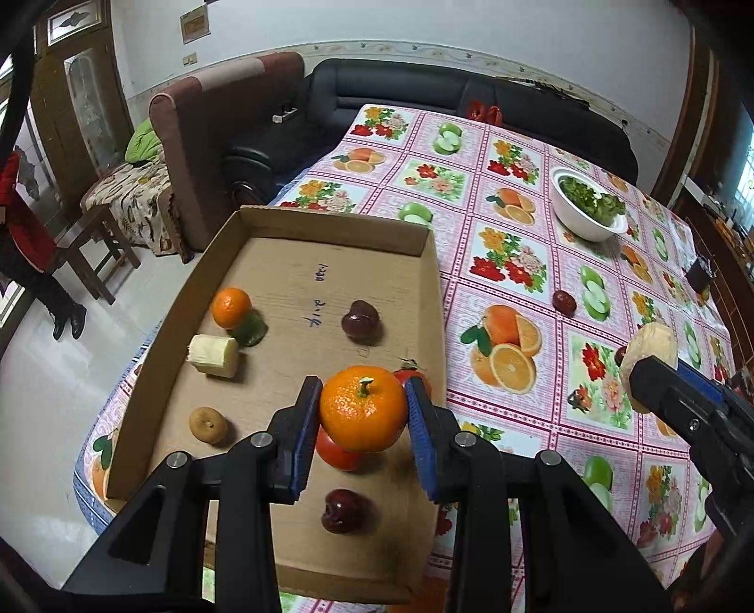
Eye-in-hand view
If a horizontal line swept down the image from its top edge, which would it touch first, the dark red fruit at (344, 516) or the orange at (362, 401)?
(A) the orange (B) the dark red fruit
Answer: A
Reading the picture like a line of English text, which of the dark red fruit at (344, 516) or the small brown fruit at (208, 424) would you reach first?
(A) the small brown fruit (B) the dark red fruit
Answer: A
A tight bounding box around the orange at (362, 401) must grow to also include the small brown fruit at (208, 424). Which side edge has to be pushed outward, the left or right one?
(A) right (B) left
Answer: B
